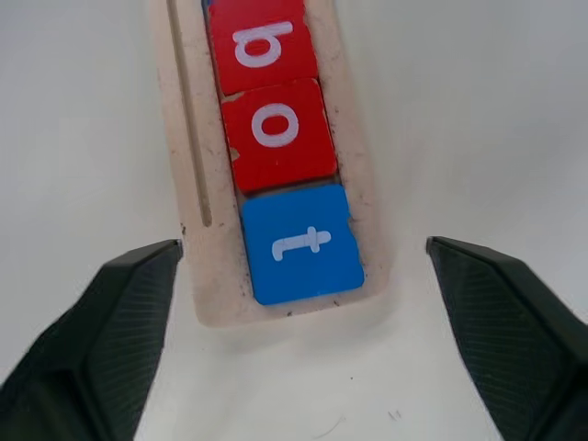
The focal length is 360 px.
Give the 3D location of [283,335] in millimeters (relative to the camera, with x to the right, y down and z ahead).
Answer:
(-2, 38, 119)

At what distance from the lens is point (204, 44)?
12.0cm

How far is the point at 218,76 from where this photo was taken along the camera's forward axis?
11.6 cm

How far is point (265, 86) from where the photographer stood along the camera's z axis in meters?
0.112

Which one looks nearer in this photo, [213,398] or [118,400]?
[118,400]

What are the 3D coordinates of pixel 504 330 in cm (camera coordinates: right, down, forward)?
(4.1, 2.1, 6.8)

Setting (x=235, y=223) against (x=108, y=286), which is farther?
(x=235, y=223)

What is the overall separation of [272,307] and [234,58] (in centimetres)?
7.8

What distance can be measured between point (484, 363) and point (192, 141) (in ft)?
0.325

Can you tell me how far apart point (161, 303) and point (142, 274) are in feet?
0.041

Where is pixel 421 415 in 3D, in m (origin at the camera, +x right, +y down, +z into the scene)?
(0.041, 0.061, 0.112)

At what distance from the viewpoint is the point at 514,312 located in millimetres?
65

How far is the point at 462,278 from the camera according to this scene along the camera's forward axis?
3.31 inches

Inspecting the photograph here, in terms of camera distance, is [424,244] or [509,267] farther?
[424,244]

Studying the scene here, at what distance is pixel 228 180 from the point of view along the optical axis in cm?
11.3

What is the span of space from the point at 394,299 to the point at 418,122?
61 millimetres

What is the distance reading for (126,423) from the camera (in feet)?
0.218

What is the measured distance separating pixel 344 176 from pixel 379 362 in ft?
0.198

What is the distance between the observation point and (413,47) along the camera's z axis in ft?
0.426

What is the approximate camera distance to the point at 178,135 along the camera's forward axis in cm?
11.6
